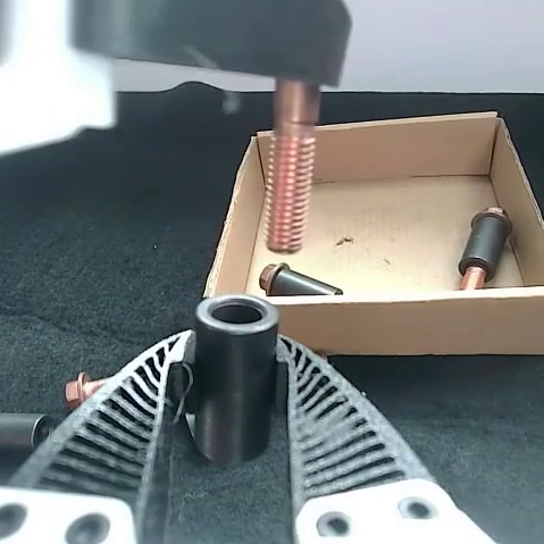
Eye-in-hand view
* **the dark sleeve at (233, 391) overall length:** 4 cm
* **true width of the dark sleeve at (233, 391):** 2 cm
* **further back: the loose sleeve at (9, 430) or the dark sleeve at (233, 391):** the loose sleeve
